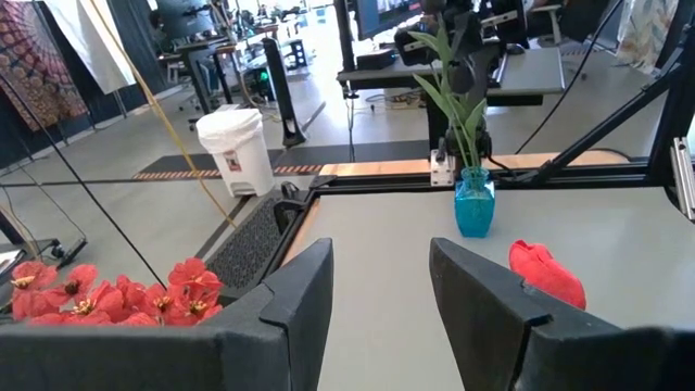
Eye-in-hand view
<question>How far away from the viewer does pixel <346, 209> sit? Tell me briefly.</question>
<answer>Somewhere near 0.79 m.</answer>
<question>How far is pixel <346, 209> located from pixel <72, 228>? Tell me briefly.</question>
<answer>approx 2.81 m</answer>
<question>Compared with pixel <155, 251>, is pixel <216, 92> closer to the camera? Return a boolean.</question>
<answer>false</answer>
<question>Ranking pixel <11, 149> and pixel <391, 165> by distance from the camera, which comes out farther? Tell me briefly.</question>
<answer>Probably pixel <11, 149>.</answer>
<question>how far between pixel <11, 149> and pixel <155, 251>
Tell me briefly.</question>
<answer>Best guess: 2.88 m.</answer>
